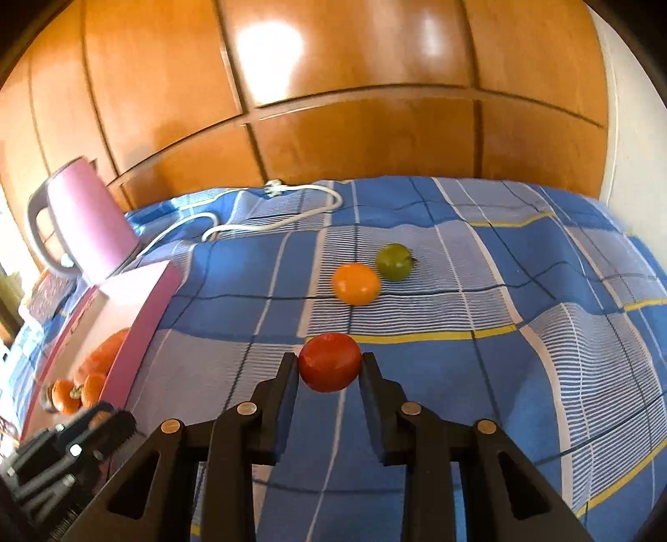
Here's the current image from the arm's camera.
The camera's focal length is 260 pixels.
[request] Compare the red tomato at pixel (329, 362) with the wooden panelled wall at pixel (334, 104): which one is closer to the camera? Tell me briefly.
[reply] The red tomato, I think.
[request] From the green fruit at pixel (394, 261), how far is point (254, 352)? Report lengths in cm. Roughly is fine. Tell me briefly.
[reply] Somewhere around 14 centimeters.
[request] Need depth of the green fruit at pixel (394, 261) from the camera. Report lengths in cm. Roughly is fine. Tell me briefly.
[reply] I'd estimate 21 centimeters.
[request] Give me the range from the camera to point (318, 505). Report lengths in cm. Roughly is fine. Tell me briefly.
[reply] About 10 centimeters from the camera.
